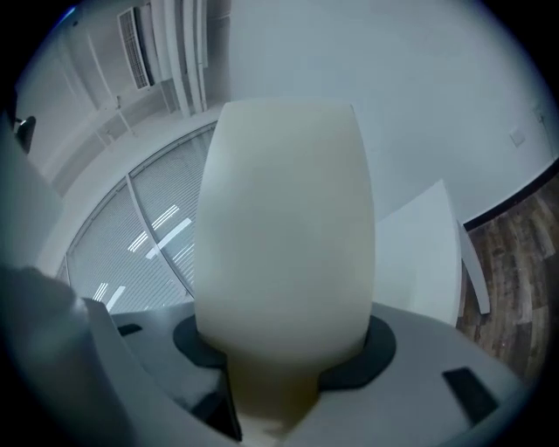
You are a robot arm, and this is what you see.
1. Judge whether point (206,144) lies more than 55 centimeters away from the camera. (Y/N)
Y
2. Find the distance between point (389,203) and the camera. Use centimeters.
70.2 centimeters
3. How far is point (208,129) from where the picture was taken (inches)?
42.1 inches
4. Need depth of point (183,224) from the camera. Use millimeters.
684 millimeters
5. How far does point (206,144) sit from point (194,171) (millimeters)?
335 millimeters
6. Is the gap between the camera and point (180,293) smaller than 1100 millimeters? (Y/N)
Y
